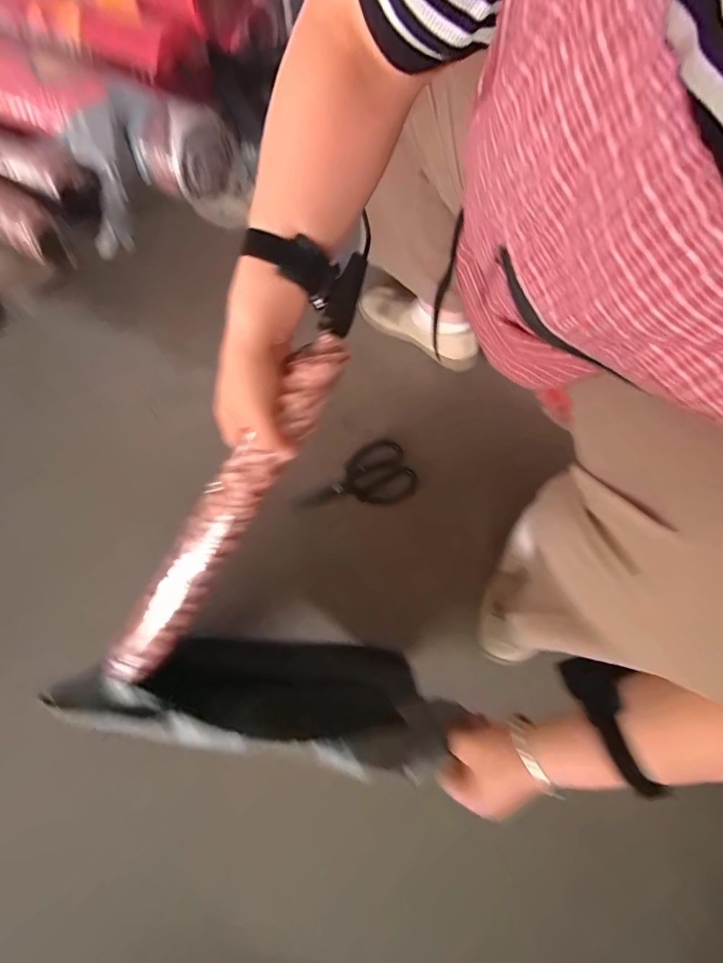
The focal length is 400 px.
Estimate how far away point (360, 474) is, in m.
0.670
